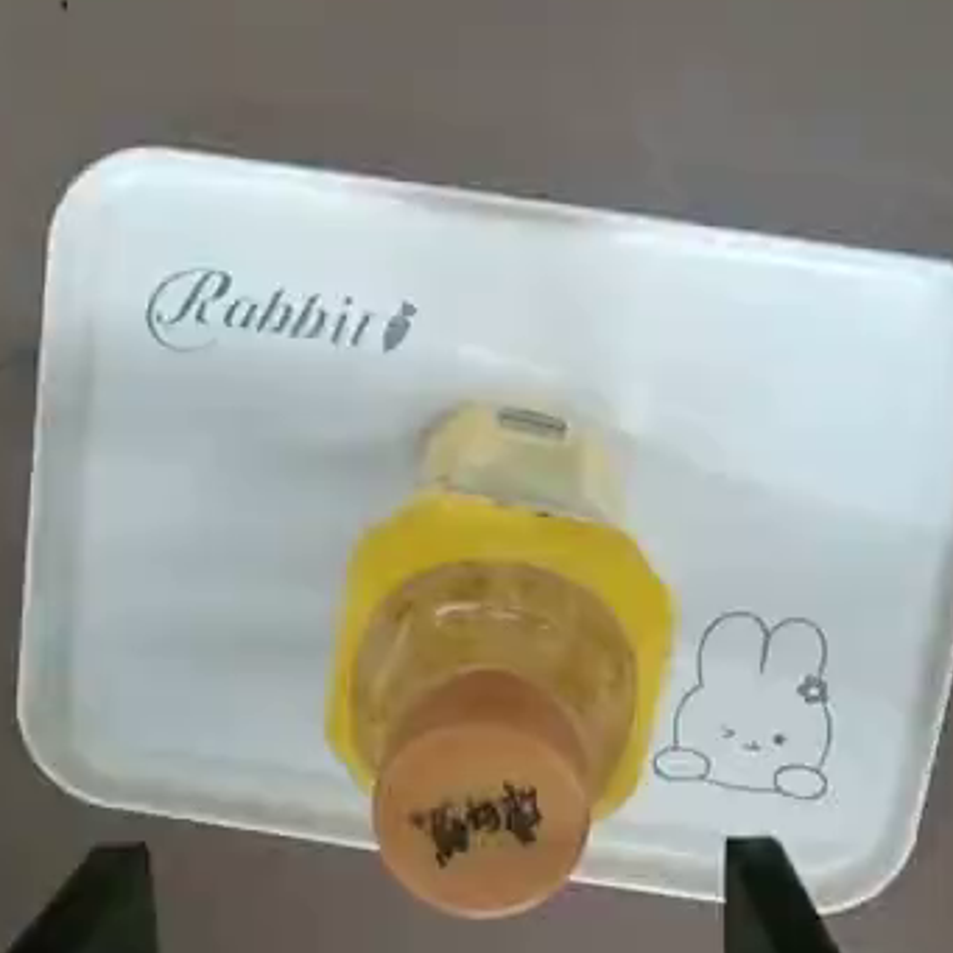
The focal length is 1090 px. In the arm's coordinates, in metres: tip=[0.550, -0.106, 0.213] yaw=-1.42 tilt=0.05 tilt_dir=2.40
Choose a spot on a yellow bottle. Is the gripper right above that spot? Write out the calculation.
Yellow bottle: at (507, 619)
Going straight down, the gripper lands at: (447, 856)
Error right in the image ≈ 0.009 m
Error up in the image ≈ 0.030 m
Image right, in the arm's axes = (cos(yaw), sin(yaw)) = (cos(-1.42), sin(-1.42)) = (0.150, -0.989)
Image up, in the arm's axes = (-sin(yaw), cos(yaw)) = (0.989, 0.150)
Move = error right × image right + error up × image up = 0.009 × (0.150, -0.989) + 0.030 × (0.989, 0.150) = (0.031, -0.004) m
New position = tip + move = (0.550, -0.106) + (0.031, -0.004) = (0.581, -0.110) m
Length of the move = √(0.031² + (-0.004)²) = 0.031 m
Lined up (within 0.02 m)? 0.031 ≥ 0.02, so no
